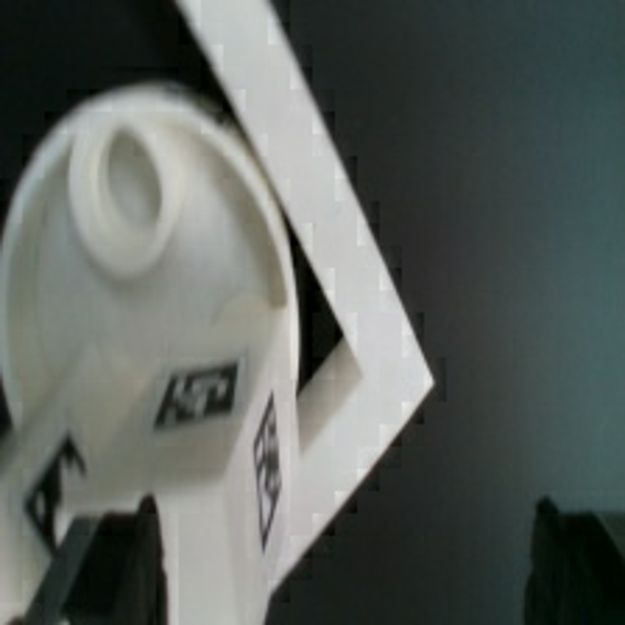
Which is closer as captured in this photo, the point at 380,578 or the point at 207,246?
the point at 207,246

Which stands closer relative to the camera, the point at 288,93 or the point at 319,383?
the point at 288,93

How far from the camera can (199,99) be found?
159 millimetres

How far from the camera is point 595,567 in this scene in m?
0.072

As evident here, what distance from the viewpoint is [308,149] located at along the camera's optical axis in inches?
5.82

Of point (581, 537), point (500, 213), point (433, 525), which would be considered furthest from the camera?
point (433, 525)

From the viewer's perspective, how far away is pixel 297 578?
21.3cm

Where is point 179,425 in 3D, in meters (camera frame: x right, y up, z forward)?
(-0.039, -0.019, 0.125)

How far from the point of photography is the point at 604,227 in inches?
7.84

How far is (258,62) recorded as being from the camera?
0.464ft

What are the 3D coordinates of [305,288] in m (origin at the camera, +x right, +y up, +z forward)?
(-0.005, 0.004, 0.184)

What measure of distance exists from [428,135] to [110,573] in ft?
0.494

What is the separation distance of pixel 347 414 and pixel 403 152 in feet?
0.213

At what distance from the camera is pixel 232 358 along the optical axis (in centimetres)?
14.3

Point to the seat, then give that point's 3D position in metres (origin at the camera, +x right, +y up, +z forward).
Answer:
[99, 350], at (-0.083, -0.009, 0.169)

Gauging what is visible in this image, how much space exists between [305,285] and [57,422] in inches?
3.64

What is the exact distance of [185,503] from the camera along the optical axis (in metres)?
0.104

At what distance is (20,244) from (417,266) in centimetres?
15.0
